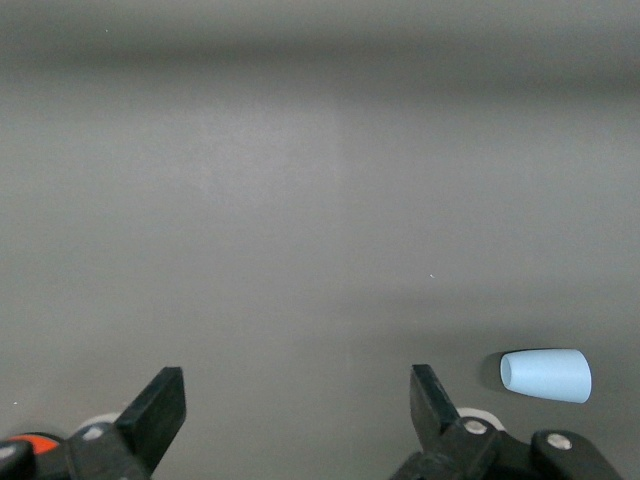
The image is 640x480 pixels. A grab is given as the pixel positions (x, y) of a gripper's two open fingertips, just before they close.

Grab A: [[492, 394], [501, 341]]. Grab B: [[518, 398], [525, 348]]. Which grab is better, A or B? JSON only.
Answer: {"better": "B", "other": "misses"}

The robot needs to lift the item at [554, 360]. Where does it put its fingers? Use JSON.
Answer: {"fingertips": [[565, 403], [575, 349]]}

